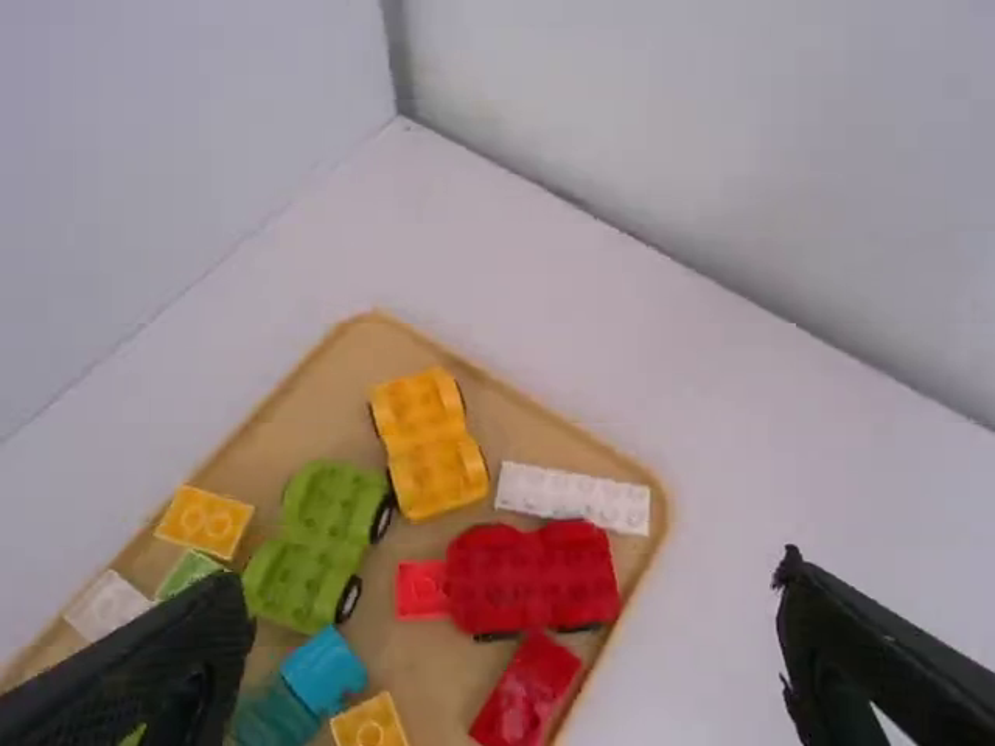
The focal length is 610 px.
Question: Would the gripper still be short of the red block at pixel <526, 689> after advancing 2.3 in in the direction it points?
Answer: yes

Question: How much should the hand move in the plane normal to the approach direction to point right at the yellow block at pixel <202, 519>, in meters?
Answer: left by 0.180 m / down by 0.156 m

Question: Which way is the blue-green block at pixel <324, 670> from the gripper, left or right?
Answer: left

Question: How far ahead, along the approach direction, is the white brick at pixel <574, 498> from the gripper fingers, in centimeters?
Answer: 23.9 cm

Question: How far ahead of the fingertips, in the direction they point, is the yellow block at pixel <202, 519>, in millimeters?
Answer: 209 mm

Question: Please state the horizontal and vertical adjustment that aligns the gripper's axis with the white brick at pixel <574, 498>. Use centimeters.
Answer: right by 3.9 cm / down by 16.2 cm

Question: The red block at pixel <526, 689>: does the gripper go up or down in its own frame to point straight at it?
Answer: down

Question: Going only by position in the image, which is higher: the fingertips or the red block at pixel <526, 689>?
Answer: the fingertips

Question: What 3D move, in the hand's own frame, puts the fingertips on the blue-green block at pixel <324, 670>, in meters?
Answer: left by 0.097 m / down by 0.199 m / forward by 0.142 m

